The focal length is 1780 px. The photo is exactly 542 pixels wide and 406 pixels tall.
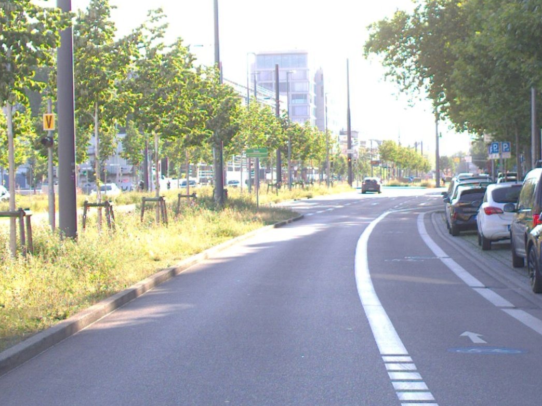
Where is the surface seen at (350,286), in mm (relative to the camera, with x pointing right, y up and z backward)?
(1204, -1259, -26994)

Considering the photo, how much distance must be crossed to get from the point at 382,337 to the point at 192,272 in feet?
39.9

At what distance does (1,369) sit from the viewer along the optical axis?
44.0 feet

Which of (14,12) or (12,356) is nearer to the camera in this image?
(12,356)

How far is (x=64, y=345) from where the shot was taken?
53.3 ft

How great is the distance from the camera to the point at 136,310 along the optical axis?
21025 millimetres

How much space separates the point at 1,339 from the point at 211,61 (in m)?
43.7

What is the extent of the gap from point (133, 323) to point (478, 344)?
417 cm

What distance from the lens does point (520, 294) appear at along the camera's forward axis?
2547 cm

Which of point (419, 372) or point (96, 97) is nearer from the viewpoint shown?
point (419, 372)

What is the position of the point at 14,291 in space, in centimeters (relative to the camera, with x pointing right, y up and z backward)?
(-277, -95, -1933)

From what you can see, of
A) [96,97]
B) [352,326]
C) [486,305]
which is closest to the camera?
[352,326]

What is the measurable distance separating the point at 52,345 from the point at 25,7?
1171 centimetres

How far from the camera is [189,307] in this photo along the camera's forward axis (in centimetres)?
2202

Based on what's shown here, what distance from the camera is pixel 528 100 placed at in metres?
57.0

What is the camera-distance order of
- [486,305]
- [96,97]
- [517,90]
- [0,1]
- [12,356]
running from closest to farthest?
[12,356] < [486,305] < [0,1] < [96,97] < [517,90]

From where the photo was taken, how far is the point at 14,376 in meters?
13.7

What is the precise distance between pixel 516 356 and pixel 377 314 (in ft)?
17.9

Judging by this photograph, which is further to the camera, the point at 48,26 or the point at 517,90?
the point at 517,90

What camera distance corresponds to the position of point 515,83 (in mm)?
57343

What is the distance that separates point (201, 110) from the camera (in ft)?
162

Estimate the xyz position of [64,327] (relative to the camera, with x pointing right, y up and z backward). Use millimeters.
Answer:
(-1957, -1171, -16943)

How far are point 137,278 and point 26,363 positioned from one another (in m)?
11.4
